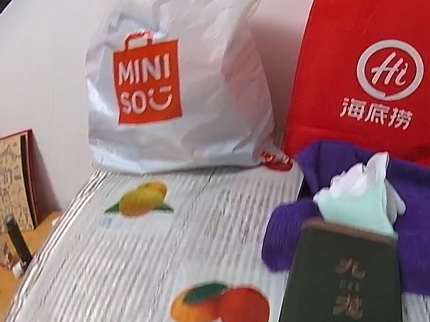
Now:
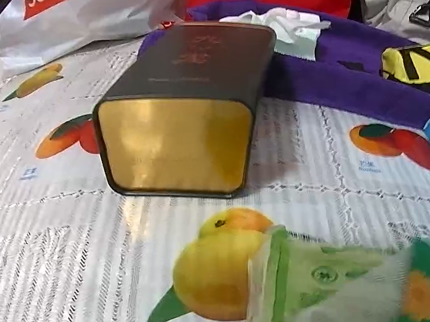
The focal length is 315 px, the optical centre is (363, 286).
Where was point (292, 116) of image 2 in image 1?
[404, 311]
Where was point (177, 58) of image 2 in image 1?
[334, 303]
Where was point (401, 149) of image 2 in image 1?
out of view
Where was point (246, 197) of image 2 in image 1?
out of view
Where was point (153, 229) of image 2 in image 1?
out of view
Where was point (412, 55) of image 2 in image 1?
out of view
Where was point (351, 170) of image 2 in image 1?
out of view
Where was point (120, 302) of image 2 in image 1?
out of view
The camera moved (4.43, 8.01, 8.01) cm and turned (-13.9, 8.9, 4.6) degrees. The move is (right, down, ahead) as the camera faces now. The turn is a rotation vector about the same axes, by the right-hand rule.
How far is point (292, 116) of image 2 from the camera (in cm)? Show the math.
Match in image 1: (404, 311)
Lens distortion: too large to triangulate
Estimated depth ≈ 20.6 cm
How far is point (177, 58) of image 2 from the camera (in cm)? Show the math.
Match in image 1: (334, 303)
Lens distortion: too large to triangulate
Estimated depth ≈ 10.4 cm
